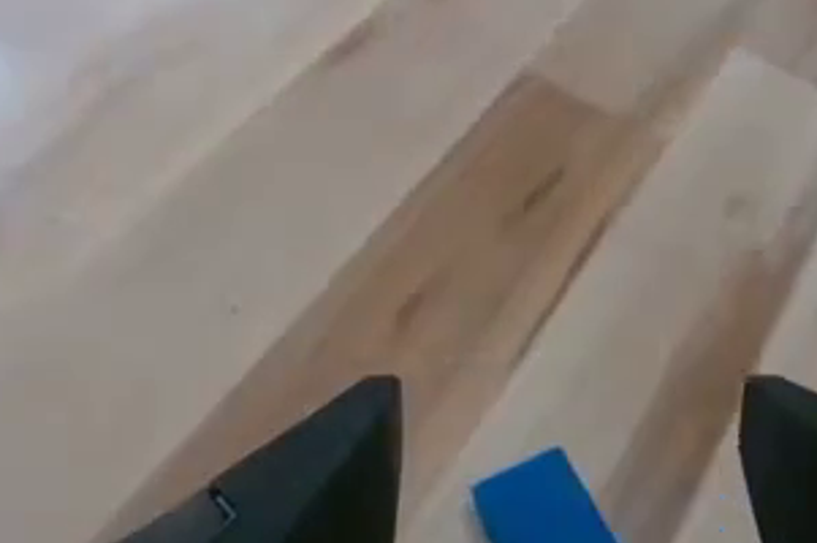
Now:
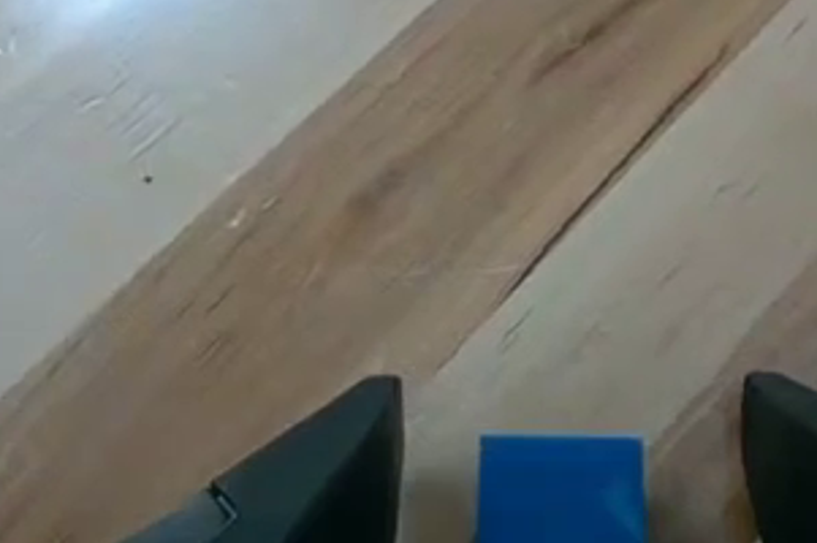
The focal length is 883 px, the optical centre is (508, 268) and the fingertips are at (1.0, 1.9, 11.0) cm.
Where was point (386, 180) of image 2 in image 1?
[415, 299]
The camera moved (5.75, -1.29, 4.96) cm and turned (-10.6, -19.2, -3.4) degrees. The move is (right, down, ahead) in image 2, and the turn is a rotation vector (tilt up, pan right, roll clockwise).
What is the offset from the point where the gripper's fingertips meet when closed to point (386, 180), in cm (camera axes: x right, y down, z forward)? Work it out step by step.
In image 1: (415, 299)
Lens distortion: small
Without the rotation = (415, 299) rotated by (10.6, 19.2, 3.4) degrees = (720, 135)
Shift in x = 720 − 386 = 334 px
Pixels from centre = 720 − 508 = 212 px
Depth = (focal length × move right − pixels from centre × move ahead) / shift = (883 × 5.75 − 212 × 4.96) / 334 = (5077.25 − 1051.52) / 334 = 4025.73 / 334 = 12.1 cm
Right of the camera = (x − centre x) × depth / focal length = (386 − 508) × 12.1 / 883 = -1.7 cm
Down from the camera = (y − centre y) × depth / focal length = (180 − 268) × 12.1 / 883 = -1.2 cm
From the fingertips = (right, down, depth) − fingertips = (-1.7, -1.2, 12.1) − (1.0, 1.9, 11.0) = (-2.7, -3.1, 1.1) cm
Between the fingers? no
